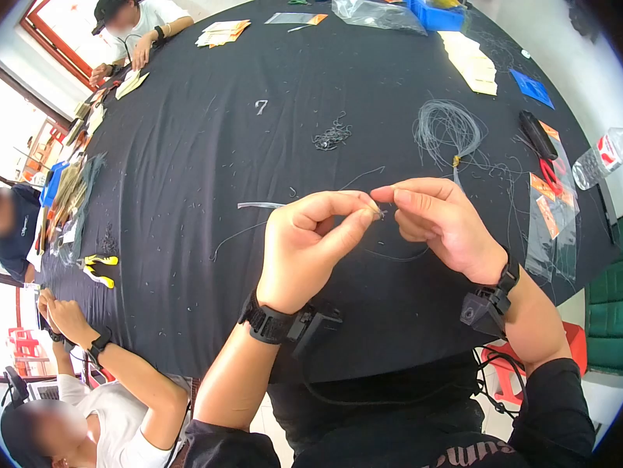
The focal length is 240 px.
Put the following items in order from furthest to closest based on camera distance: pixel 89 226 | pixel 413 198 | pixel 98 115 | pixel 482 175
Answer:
pixel 98 115 > pixel 89 226 > pixel 482 175 > pixel 413 198

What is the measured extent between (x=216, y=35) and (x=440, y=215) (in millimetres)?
782

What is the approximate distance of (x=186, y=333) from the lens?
298 millimetres

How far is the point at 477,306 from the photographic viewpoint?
0.176m

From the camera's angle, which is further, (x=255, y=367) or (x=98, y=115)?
(x=98, y=115)

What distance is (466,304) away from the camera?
0.188 m

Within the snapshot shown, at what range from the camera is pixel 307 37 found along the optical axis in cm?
42.7

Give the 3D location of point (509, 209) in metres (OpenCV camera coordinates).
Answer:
(0.308, -0.038, 0.272)

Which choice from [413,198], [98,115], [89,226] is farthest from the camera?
[98,115]

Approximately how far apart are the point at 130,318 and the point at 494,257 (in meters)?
0.540

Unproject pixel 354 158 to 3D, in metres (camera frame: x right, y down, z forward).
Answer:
(0.062, -0.107, 0.326)

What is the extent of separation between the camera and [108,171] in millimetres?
430

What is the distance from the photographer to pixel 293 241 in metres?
0.186

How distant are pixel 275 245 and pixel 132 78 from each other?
89.5cm

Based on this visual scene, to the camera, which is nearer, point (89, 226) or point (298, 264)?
point (298, 264)

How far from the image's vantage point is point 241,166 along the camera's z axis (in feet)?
1.152

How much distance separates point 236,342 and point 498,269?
0.273 meters

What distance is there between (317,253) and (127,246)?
0.393 meters

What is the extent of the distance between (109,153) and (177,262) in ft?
1.484

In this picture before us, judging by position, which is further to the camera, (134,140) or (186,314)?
(134,140)

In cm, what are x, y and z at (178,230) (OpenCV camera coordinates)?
(-21.4, -0.5, 34.4)

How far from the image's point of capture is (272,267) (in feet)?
0.646

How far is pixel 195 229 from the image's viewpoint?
0.339 m
